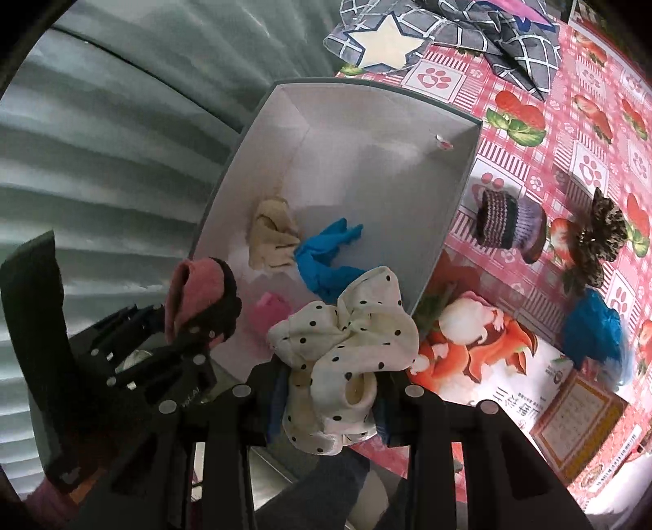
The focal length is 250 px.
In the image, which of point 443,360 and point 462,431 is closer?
point 462,431

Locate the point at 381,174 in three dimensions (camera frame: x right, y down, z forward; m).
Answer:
(0.059, -0.114, 0.259)

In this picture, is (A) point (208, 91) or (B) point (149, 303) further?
(B) point (149, 303)

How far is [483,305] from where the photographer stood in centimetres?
17.1

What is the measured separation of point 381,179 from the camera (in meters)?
0.259

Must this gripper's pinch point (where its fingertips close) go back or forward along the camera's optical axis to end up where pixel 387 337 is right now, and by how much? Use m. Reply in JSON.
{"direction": "back", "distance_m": 0.036}

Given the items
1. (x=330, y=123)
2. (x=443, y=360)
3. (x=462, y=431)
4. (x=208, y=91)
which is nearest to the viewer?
(x=462, y=431)

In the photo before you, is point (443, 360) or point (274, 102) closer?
point (443, 360)

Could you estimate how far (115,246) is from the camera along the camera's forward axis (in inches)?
17.97

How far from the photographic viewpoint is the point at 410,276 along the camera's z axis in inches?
9.67

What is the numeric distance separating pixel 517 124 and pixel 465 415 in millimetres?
332

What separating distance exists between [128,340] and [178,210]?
58.9 centimetres

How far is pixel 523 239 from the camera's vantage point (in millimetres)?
175

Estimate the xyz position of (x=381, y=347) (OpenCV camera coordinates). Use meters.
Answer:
(0.019, 0.026, 0.088)

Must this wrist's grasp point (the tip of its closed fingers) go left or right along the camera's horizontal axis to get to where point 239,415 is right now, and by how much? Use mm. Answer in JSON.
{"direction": "left", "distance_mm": 28}

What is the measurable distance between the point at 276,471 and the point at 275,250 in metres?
0.613

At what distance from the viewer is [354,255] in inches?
10.51

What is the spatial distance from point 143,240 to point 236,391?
2.181 ft

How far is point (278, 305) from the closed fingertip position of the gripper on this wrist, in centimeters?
15.8

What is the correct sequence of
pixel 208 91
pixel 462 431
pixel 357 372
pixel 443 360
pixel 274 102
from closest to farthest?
pixel 462 431, pixel 357 372, pixel 443 360, pixel 274 102, pixel 208 91

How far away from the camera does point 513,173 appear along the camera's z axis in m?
0.211

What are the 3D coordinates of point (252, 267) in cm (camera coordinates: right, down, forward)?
(-8.2, -1.0, 26.5)

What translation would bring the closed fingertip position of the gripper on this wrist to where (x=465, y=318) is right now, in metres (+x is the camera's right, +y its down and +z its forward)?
(0.105, -0.004, 0.044)

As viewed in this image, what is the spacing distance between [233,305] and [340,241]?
0.125 meters

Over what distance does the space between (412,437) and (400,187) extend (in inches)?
9.60

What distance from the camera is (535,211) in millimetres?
164

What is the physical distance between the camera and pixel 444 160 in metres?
0.228
